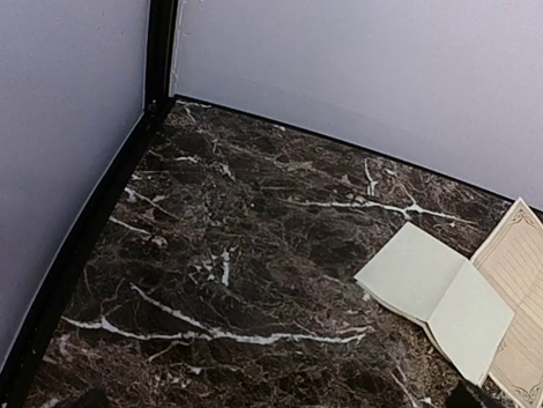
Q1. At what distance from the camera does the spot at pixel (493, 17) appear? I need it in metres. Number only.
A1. 0.413

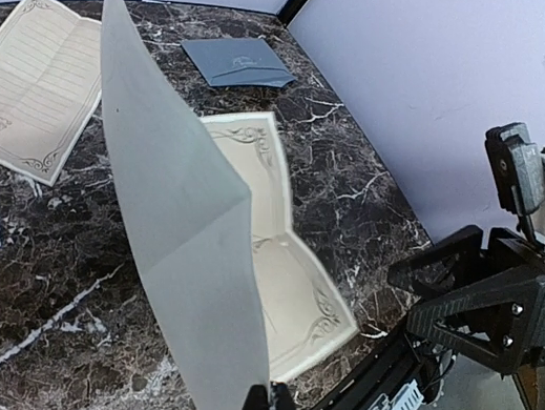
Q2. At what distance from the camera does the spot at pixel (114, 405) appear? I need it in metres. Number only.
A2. 0.271

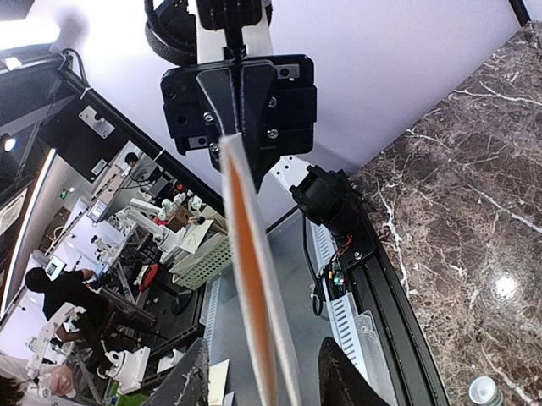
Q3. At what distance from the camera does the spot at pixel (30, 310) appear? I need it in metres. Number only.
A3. 2.219

